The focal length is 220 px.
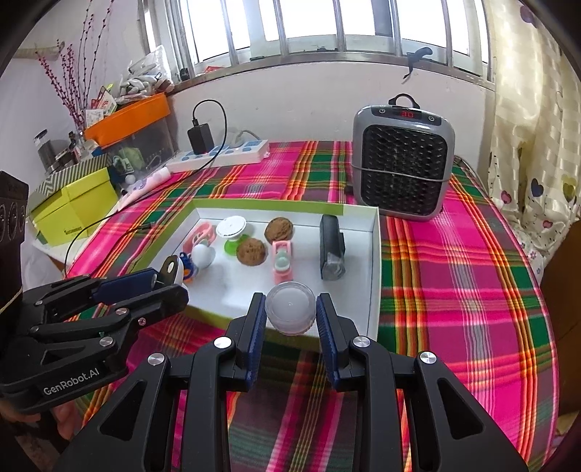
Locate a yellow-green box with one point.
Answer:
[76, 207]

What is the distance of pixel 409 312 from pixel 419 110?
0.200 metres

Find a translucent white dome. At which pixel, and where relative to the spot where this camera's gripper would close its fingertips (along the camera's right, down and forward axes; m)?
(289, 308), offset (-0.001, -0.003, -0.017)

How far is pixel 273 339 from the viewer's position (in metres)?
0.165

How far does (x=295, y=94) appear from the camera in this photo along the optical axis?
468 mm

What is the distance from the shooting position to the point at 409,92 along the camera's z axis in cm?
38.6

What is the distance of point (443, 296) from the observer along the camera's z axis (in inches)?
6.70

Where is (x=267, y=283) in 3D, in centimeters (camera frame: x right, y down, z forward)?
(-2.1, 3.8, 21.3)

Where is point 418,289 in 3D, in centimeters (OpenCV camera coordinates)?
(12.2, 4.4, 18.2)

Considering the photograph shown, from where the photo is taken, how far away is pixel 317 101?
18.55 inches

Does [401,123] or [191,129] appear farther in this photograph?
[191,129]

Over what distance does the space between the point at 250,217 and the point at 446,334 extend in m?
0.252

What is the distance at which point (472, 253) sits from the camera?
0.198 metres

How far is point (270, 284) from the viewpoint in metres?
0.211

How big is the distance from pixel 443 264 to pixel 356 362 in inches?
7.48

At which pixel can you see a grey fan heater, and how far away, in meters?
(403, 163), 0.201 meters

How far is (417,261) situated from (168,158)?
69.4 cm

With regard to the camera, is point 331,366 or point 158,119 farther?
point 158,119

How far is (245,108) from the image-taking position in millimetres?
516

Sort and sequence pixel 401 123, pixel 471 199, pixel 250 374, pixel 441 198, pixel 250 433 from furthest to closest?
1. pixel 471 199
2. pixel 441 198
3. pixel 401 123
4. pixel 250 433
5. pixel 250 374
